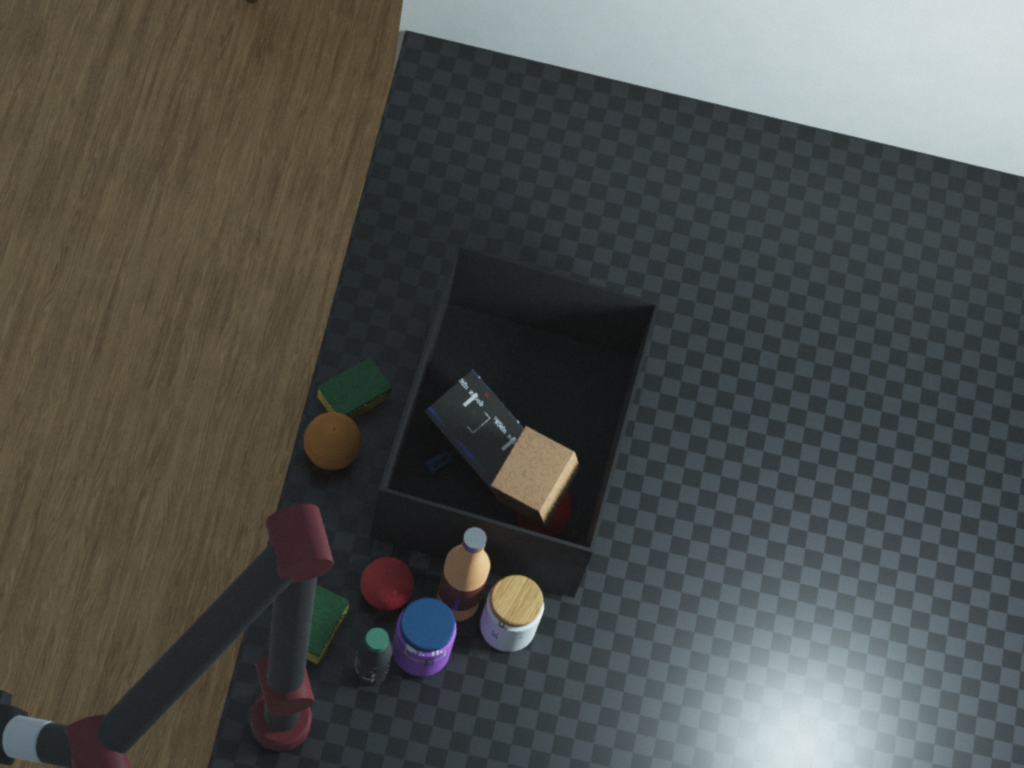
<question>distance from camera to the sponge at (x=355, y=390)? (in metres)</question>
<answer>Roughly 3.31 meters from the viewpoint.</answer>
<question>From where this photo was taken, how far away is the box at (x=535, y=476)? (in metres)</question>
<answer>Around 3.13 meters.</answer>
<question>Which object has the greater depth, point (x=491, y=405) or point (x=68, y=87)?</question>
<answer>Point (x=68, y=87) sits farther back.</answer>
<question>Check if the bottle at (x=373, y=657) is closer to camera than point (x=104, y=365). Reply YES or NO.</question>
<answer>YES</answer>
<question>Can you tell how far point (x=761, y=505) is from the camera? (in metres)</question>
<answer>About 3.34 meters from the camera.</answer>
